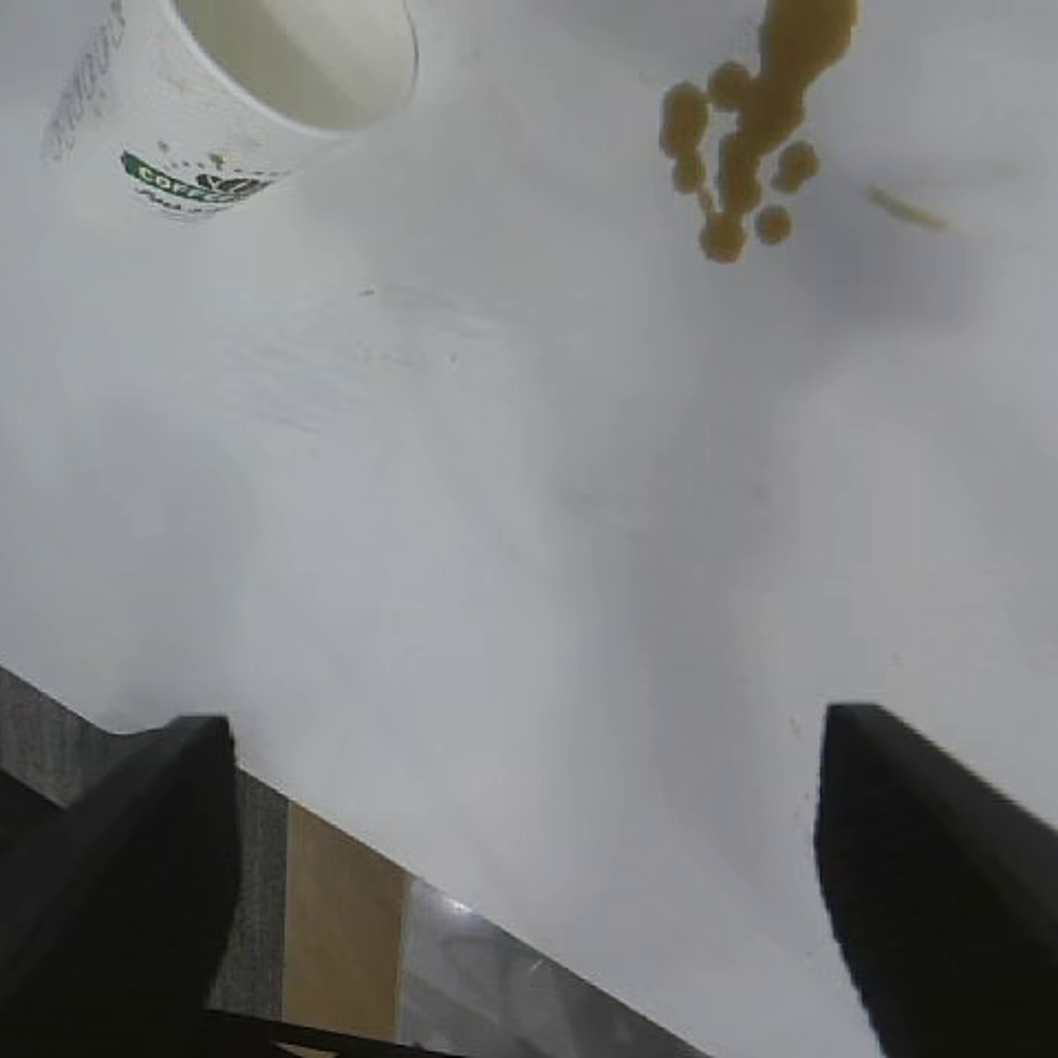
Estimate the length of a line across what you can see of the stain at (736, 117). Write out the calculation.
True size ≈ 3.6 cm
Endpoints: (664, 99), (792, 132)
Size in pixels = √((792 − 664)² + (132 − 99)²) = 132 px
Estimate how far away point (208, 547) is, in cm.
43.1
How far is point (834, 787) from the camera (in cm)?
11.5
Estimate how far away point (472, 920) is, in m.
0.405
